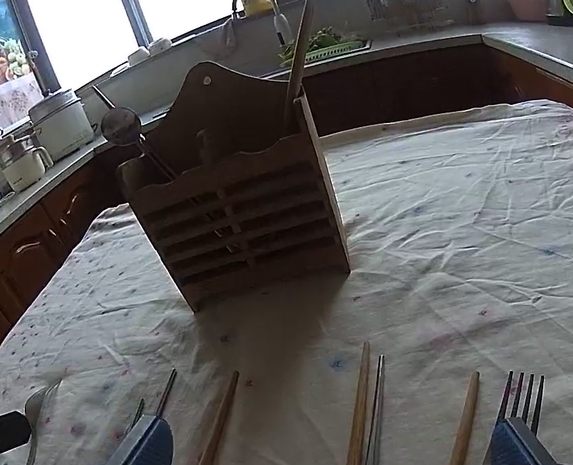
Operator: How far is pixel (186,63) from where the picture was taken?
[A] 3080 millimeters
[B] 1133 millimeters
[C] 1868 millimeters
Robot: C
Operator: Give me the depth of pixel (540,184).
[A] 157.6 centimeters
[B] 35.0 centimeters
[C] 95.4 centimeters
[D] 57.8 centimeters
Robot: B
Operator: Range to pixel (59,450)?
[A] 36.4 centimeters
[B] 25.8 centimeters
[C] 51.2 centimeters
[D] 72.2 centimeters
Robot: B
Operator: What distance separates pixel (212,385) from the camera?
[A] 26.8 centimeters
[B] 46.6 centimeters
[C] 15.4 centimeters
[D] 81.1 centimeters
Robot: A
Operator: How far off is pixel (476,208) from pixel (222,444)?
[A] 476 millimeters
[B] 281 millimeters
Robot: B
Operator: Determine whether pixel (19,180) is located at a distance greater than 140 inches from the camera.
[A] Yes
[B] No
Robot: B
